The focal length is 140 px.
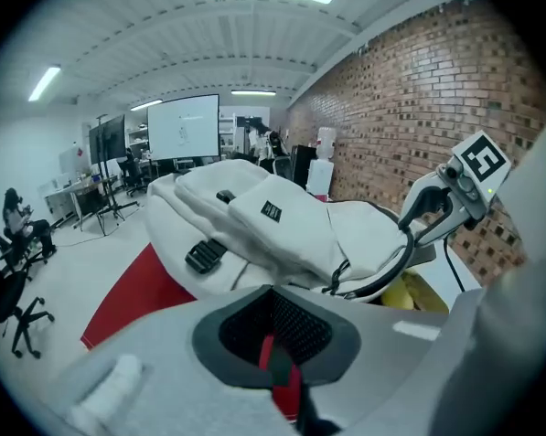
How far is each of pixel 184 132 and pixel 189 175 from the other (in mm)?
2122

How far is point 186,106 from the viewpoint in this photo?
1378mm

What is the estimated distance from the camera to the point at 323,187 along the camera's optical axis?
1.912 m

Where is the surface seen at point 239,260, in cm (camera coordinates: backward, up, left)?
(-15.9, -5.2, 4.1)

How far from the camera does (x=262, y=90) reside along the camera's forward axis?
9.087 feet

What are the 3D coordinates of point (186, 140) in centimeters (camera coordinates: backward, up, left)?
(-162.2, 113.0, 124.7)

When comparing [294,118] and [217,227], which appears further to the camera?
[294,118]

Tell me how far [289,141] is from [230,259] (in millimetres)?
4605

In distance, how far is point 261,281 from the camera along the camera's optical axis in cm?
15.3

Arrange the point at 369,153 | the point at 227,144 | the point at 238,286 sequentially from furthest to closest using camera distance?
the point at 227,144 > the point at 369,153 > the point at 238,286

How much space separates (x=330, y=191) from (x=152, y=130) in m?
2.891

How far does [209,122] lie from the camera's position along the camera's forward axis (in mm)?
1561

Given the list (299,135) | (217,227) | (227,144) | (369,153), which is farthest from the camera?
(227,144)

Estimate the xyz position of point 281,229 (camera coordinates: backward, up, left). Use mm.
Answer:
(-177, -15, -11)

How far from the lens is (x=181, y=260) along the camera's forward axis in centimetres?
13.7

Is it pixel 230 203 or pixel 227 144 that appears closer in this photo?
pixel 230 203

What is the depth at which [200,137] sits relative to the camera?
164.3 cm

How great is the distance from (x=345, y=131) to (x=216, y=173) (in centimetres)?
199.6

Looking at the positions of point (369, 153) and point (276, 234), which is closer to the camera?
point (276, 234)

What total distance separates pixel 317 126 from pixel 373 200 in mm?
1827

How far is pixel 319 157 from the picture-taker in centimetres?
180.8

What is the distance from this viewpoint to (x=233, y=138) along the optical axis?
3666 millimetres

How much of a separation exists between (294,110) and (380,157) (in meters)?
3.447
